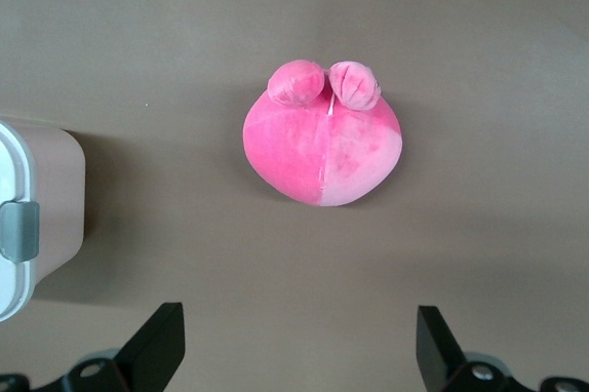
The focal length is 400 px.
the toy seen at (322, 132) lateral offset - right 0.5 centimetres
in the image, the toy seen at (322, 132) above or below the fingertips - above
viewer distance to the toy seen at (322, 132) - 41.4 centimetres
